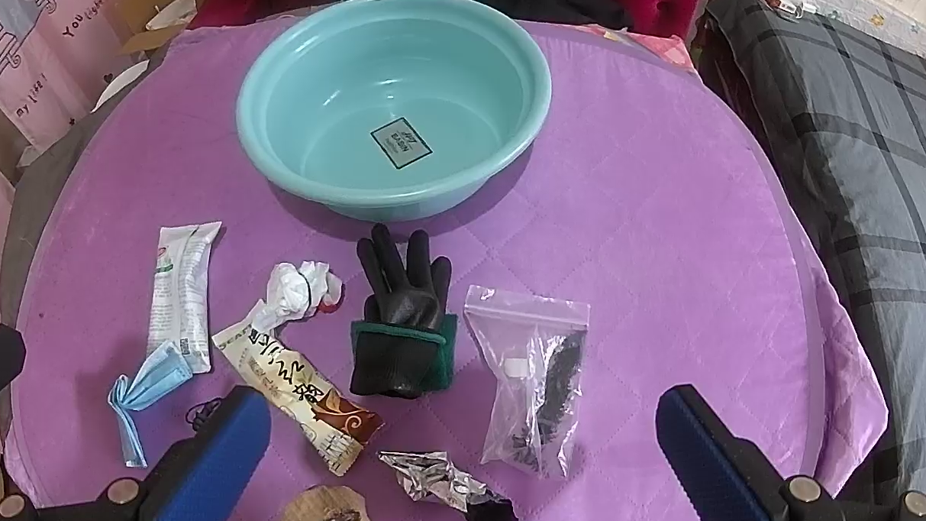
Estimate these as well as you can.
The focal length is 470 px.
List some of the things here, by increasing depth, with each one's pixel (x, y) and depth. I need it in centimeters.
1. brown snack wrapper: [339, 429]; 31.2 cm
2. black glove: [399, 341]; 31.3 cm
3. blue face mask: [165, 369]; 31.5 cm
4. crumpled white tissue: [294, 292]; 34.2 cm
5. white plastic packet: [179, 311]; 34.4 cm
6. clear plastic zip bag: [533, 346]; 34.6 cm

